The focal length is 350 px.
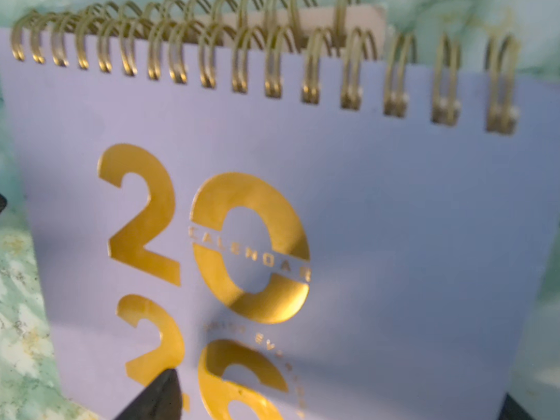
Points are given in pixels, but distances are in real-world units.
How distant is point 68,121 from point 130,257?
0.131 ft

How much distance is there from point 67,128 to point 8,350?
0.21 meters

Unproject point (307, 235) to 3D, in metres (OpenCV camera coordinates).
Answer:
(0.006, 0.005, 0.075)

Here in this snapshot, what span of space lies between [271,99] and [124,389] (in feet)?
0.38

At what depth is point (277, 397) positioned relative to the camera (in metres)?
0.10

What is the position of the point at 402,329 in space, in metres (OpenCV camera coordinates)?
(0.026, 0.023, 0.071)

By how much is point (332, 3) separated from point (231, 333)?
85 millimetres

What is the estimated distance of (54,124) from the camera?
0.348ft

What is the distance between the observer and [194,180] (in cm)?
8.7

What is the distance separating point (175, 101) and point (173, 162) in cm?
1.4

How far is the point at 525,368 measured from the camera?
3.40 inches

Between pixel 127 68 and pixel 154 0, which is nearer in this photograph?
pixel 127 68

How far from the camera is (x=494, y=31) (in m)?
0.07

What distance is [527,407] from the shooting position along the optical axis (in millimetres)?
89

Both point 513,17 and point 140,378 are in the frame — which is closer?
point 513,17

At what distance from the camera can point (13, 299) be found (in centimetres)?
21.8

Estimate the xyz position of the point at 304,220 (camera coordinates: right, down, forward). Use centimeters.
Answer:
(0.6, 0.2, 7.5)

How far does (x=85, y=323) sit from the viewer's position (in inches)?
5.32

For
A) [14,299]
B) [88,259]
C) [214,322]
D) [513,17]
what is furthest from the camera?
[14,299]

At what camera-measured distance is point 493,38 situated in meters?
0.07

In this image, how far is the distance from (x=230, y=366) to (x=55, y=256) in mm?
75

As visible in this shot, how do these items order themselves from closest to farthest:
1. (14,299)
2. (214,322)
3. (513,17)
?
1. (513,17)
2. (214,322)
3. (14,299)

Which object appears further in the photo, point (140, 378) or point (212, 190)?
point (140, 378)
